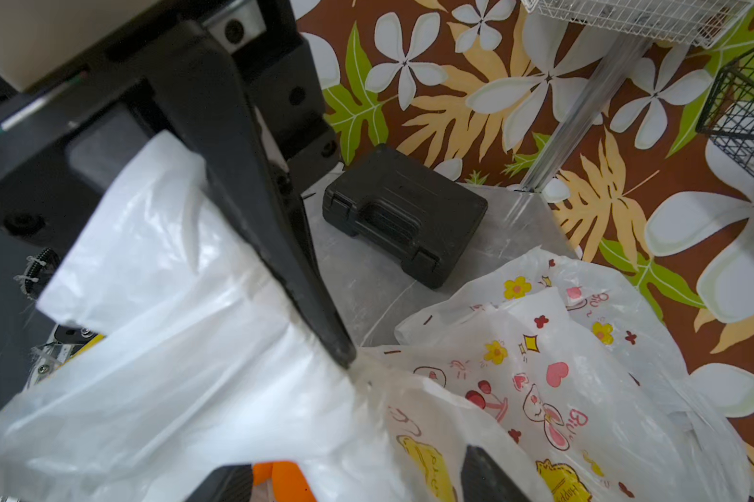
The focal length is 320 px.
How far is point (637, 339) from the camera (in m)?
0.464
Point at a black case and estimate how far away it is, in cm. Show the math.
Position in the image: (394, 202)
Edge pixels: (341, 175), (465, 248)
Apparent size = √((465 - 341)² + (248 - 175)²) = 144 px
True size ≈ 22.6 cm
Depth = focal length × true size / apparent size = 320 × 22.6 / 144 = 50.2 cm
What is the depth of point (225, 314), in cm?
7.4
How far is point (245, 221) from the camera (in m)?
0.076
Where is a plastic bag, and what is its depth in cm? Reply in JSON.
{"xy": [211, 384], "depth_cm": 8.0}
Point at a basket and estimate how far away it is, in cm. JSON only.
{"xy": [682, 18], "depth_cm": 38.1}
